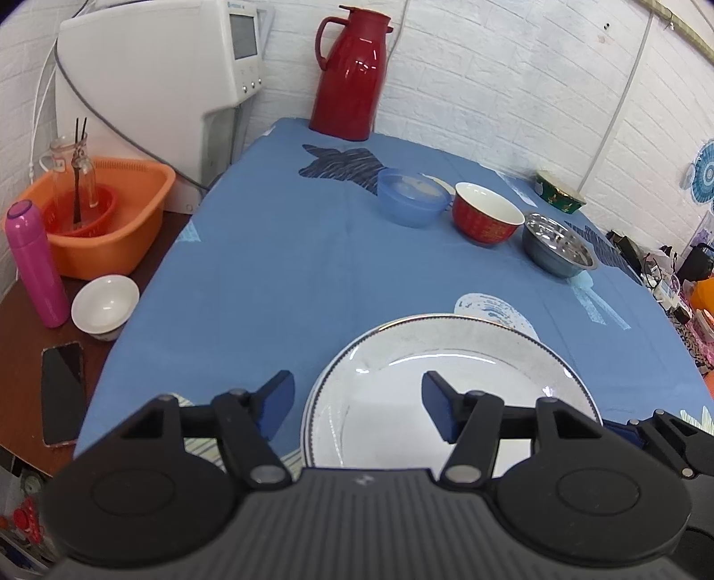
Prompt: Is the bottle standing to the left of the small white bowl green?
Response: No, it's pink.

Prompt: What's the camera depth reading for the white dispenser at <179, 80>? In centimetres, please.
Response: 42.3

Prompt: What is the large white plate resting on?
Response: It is resting on a table covered with a blue patterned cloth.

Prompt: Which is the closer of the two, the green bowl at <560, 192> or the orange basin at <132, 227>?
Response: orange basin

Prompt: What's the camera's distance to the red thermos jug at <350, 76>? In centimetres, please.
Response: 56.5

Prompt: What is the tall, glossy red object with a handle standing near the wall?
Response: A jug

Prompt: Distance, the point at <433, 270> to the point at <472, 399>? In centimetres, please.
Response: 26.9

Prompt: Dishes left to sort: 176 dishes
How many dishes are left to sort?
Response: 176 dishes

